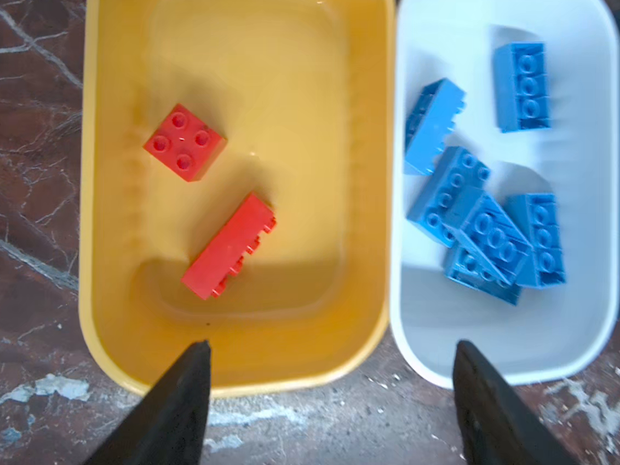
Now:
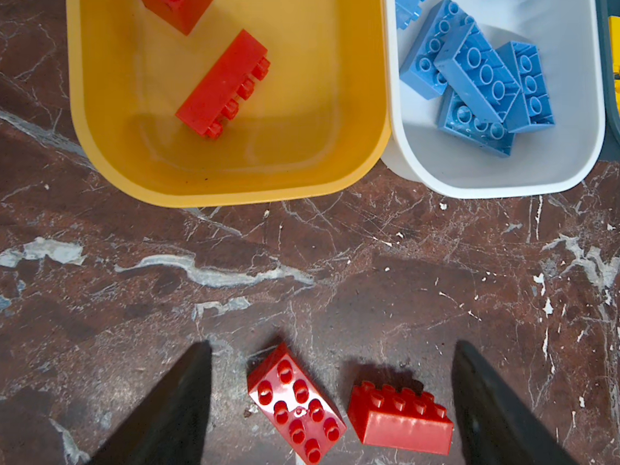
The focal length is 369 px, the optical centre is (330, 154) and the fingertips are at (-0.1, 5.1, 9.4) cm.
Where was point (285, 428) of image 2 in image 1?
out of view
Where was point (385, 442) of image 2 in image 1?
out of view
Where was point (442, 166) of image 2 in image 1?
[442, 316]
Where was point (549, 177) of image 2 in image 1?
[554, 351]
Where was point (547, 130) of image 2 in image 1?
[557, 288]
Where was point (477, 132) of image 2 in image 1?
[483, 279]
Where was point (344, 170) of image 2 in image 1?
[341, 357]
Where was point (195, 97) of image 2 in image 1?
[200, 261]
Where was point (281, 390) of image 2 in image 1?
out of view
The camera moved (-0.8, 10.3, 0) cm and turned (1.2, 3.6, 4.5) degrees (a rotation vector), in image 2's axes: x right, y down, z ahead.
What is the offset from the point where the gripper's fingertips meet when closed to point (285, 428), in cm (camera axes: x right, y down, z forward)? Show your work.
Same point in image 1: out of view, so can't triangulate
Estimated depth ≈ 23.0 cm
Right of the camera ≈ -2.9 cm
Down from the camera ≈ 16.0 cm
Offset = (right, down, depth) - fingertips = (-2.9, 16.0, 23.0) - (-0.1, 5.1, 9.4) = (-2.8, 10.9, 13.6) cm
Would the fingertips close on that exact spot? no
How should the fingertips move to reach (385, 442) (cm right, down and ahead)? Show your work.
Same point in image 1: out of view, so can't triangulate
Estimated depth ≈ 23.5 cm
Right of the camera ≈ 3.5 cm
Down from the camera ≈ 17.2 cm
Offset = (right, down, depth) - fingertips = (3.5, 17.2, 23.5) - (-0.1, 5.1, 9.4) = (3.6, 12.1, 14.1) cm
Would the fingertips close on that exact spot? no
